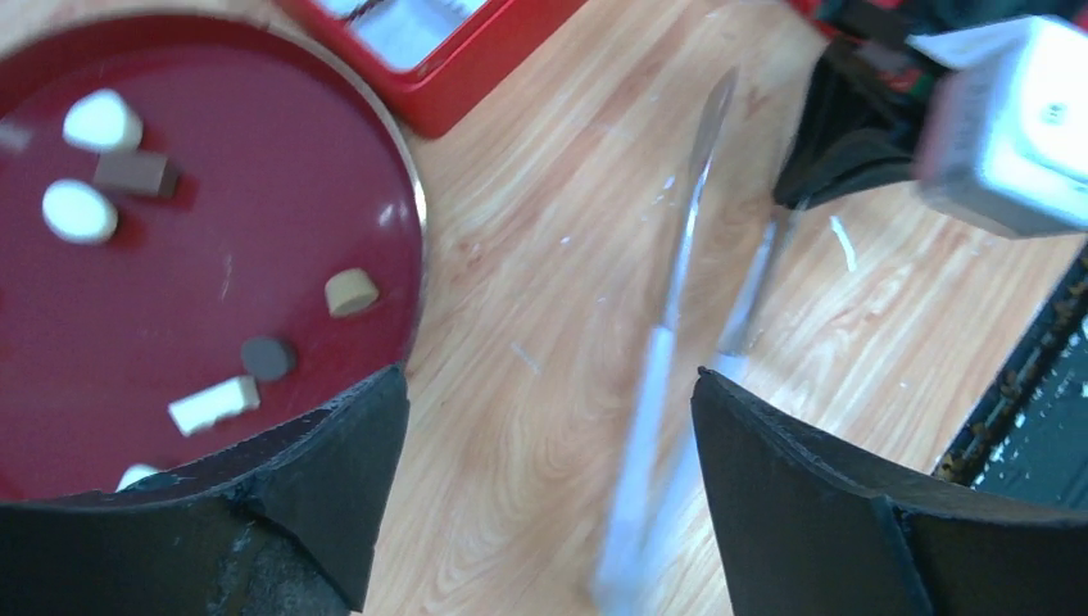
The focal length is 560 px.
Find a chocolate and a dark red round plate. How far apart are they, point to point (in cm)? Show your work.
Chocolate: pixel (137, 172), depth ≈ 30.2 cm
Dark red round plate: pixel (134, 313), depth ≈ 30.6 cm
Difference in the image plane ≈ 7.8 cm
Depth difference = 30.6 - 30.2 = 0.4 cm
Distance = √(difference in the image plane² + depth difference²) = √(7.8² + 0.4²) = 7.8 cm
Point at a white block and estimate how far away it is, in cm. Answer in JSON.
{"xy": [229, 398], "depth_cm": 27.9}
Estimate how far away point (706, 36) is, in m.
0.343
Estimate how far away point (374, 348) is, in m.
0.304
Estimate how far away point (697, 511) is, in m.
0.295
